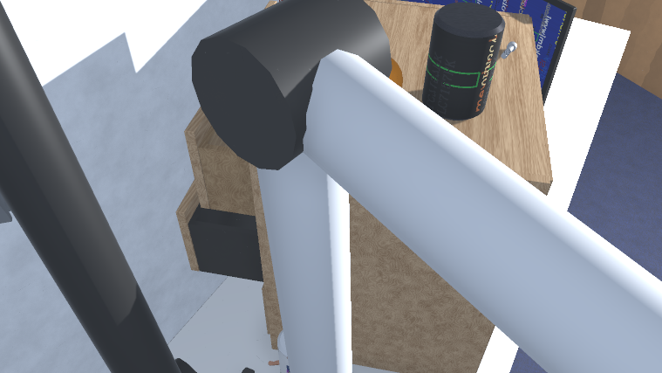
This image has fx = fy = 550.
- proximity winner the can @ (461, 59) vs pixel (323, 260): pixel (323, 260)
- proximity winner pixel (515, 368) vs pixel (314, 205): pixel (314, 205)
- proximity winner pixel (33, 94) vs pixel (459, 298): pixel (33, 94)
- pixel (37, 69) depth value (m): 0.78
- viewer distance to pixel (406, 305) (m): 0.73
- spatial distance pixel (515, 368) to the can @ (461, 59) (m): 1.60
